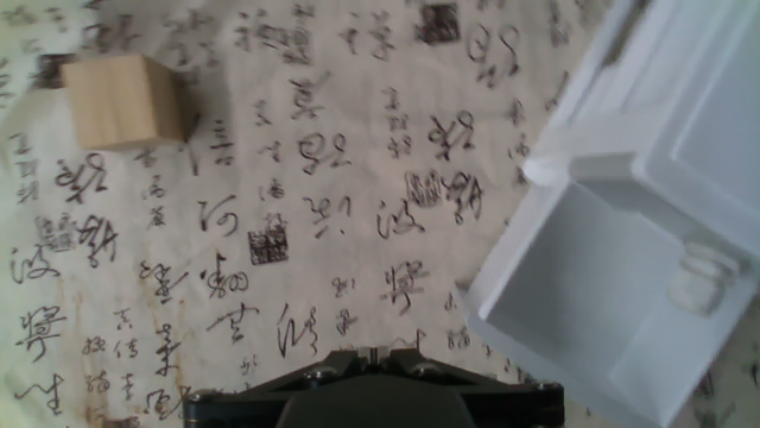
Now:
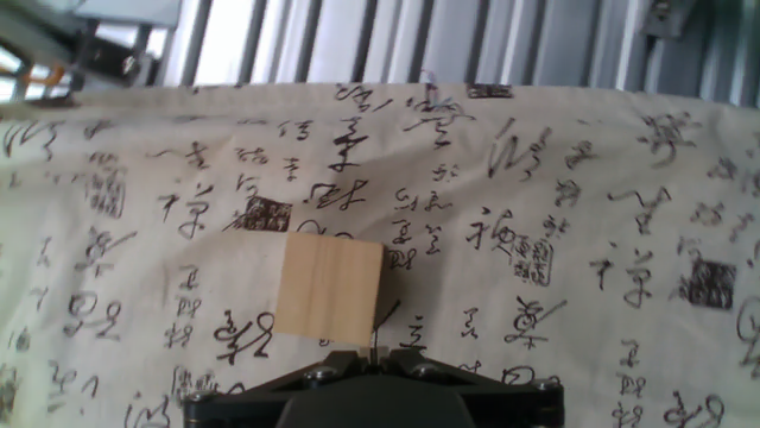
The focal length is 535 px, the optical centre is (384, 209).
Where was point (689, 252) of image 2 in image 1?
[415, 2]
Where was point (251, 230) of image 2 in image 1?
[56, 88]
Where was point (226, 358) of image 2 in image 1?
[73, 199]
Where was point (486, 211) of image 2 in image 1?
[243, 15]
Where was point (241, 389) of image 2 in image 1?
[95, 219]
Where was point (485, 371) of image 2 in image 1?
[283, 147]
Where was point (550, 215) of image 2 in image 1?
[296, 4]
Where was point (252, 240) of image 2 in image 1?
[61, 97]
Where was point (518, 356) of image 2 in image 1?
[305, 127]
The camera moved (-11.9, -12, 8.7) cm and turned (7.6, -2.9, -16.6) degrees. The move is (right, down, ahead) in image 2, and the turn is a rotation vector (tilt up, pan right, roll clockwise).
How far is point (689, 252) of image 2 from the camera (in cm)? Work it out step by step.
Same point in image 1: (415, 2)
Lens distortion: small
Corrected for the turn = (415, 2) rotated by (-7.6, 2.9, 16.6) degrees = (486, 98)
Disparity in x = 486 - 689 = -203 px
Pixels from centre = 486 - 384 = 102 px
Depth = (focal length * move right - pixels from centre * move ahead) / disparity = (535 * (-11.9) - 102 * 8.7) / (-203) = (-6366.5 - 887.4) / (-203) = -7253.9 / (-203) = 35.7 cm
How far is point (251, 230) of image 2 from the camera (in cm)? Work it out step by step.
Same point in image 1: (56, 88)
Lens distortion: small
Corrected for the turn = (56, 88) rotated by (-7.6, 2.9, 16.6) degrees = (136, 83)
Disparity in y = 83 - 230 = -147 px
Pixels from centre = 83 - 209 = -126 px
Depth = (focal length * move down - pixels from centre * move ahead) / disparity = (535 * (-12) - (-126) * 8.7) / (-147) = (-6420 - (-1096.2)) / (-147) = -5323.8 / (-147) = 36.2 cm
